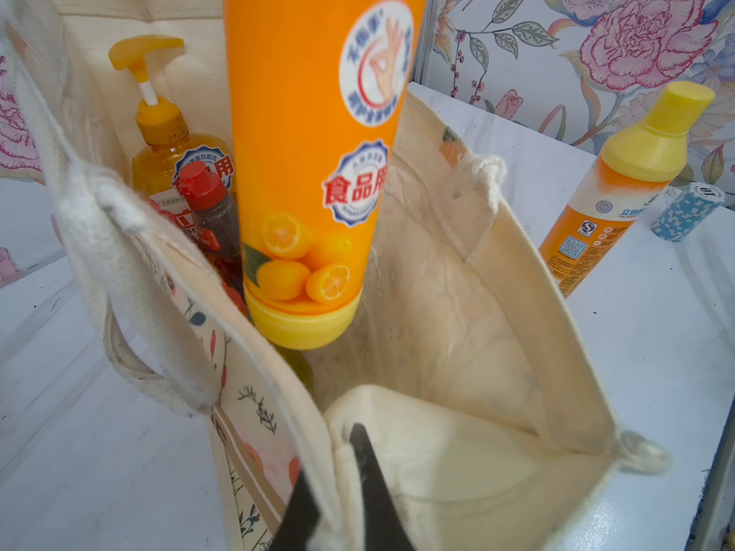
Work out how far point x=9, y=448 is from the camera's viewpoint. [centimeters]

28.6cm.

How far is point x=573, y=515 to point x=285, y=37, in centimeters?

My estimate is 14.6cm.

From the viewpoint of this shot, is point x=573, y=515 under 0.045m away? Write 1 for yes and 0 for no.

0

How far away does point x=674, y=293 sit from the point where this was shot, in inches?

Point x=674, y=293 sits about 16.8in away.

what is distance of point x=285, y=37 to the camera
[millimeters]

70mm from the camera.

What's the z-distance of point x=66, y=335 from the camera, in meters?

0.357m, roughly.

